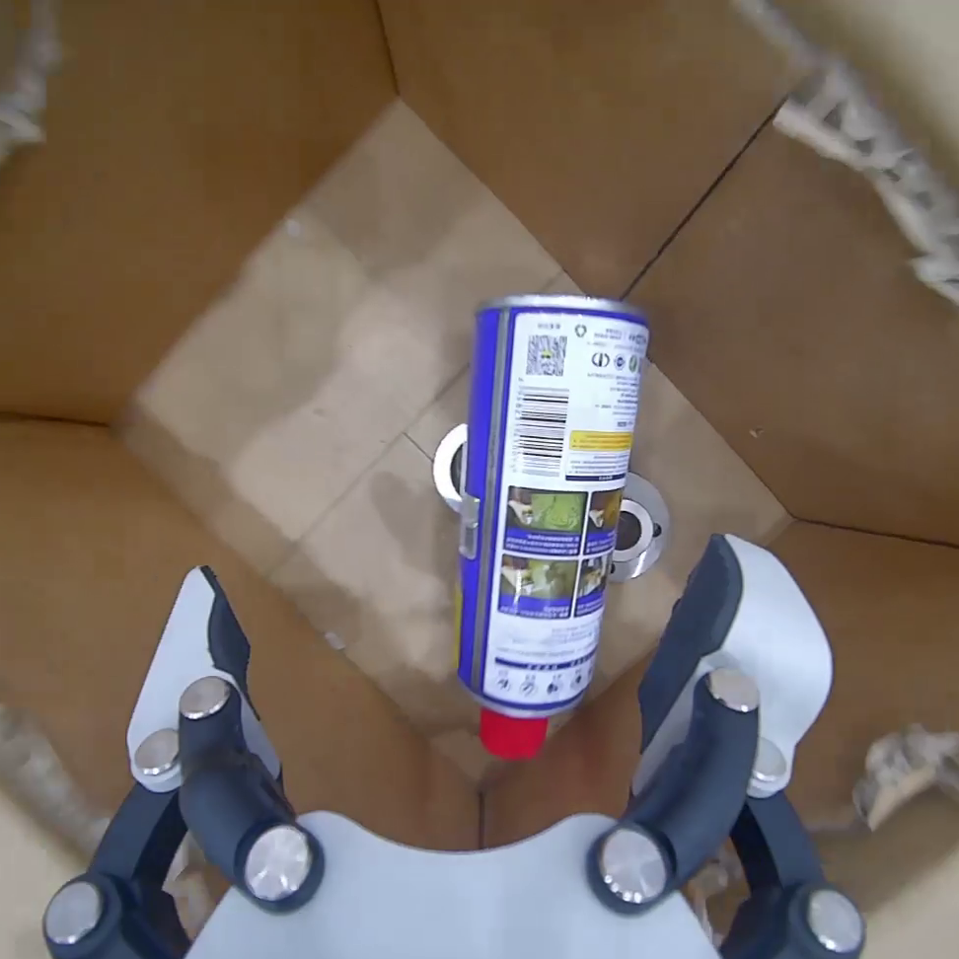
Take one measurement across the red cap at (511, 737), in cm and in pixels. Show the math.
Real size ≈ 2.9 cm
Edge pixels: (479, 732), (543, 742)
Size in pixels = √((543 − 479)² + (742 − 732)²) = 65 px
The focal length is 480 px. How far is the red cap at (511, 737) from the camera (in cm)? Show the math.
Distance from the camera = focal length × real size ÷ size in pixels = 480 × 2.9 ÷ 65 = 21.4 cm
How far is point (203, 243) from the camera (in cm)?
20.1
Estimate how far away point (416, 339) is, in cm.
24.2
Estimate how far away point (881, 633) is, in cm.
15.8
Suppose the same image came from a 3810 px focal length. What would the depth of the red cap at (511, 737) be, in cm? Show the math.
Distance from the camera = focal length × real size ÷ size in pixels = 3810 × 2.9 ÷ 65 = 170.0 cm
